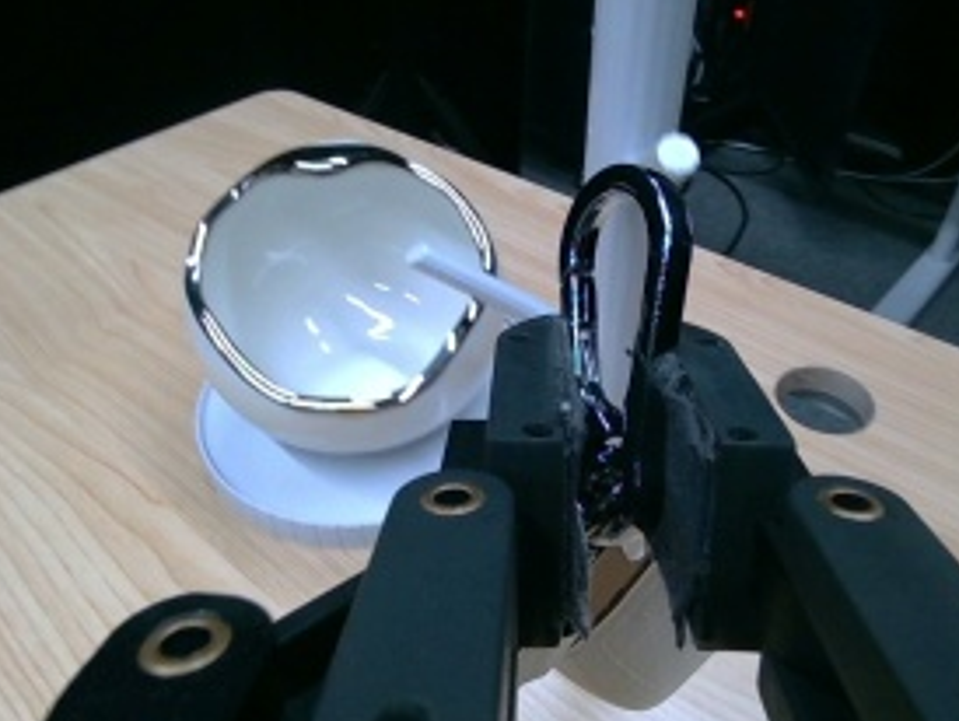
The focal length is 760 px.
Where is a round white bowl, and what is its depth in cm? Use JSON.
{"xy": [341, 344], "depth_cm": 36.7}
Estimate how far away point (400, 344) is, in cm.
37.0
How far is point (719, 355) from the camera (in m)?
0.10
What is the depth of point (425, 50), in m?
1.50
